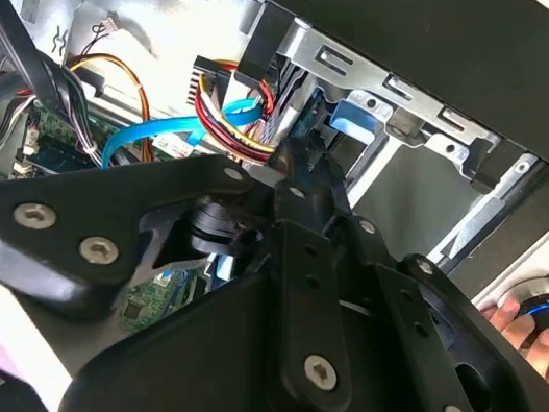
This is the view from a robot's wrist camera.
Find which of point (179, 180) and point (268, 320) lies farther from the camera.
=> Point (179, 180).
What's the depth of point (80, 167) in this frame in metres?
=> 0.31 m.
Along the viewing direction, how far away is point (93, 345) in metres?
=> 0.06 m.
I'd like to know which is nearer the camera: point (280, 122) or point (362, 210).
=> Point (280, 122).
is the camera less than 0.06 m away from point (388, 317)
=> No.
